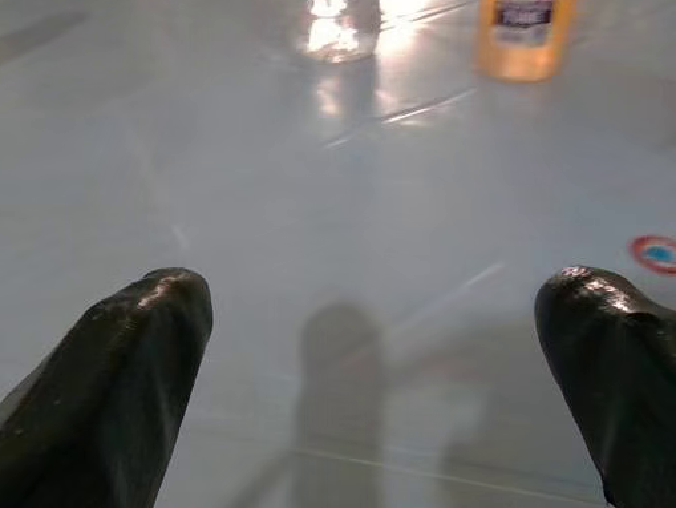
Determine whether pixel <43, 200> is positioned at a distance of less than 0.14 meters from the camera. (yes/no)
no
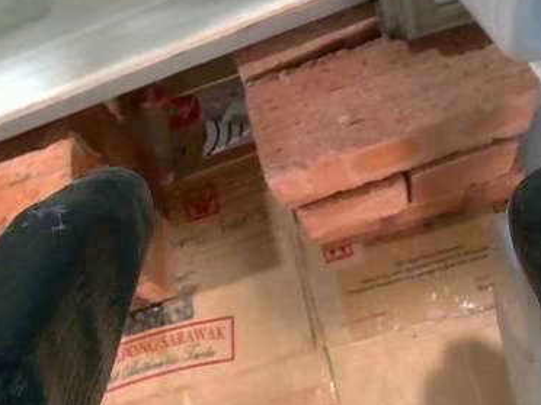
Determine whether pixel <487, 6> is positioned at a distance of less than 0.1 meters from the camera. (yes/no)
no
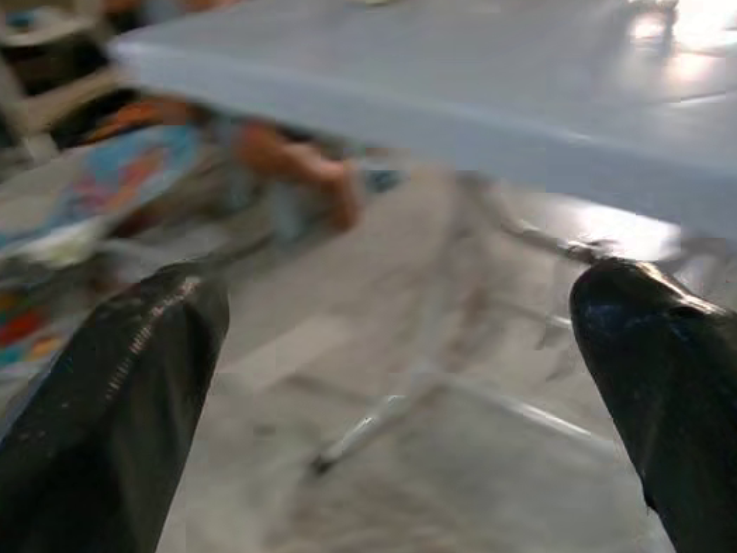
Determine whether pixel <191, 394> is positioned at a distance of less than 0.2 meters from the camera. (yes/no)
yes
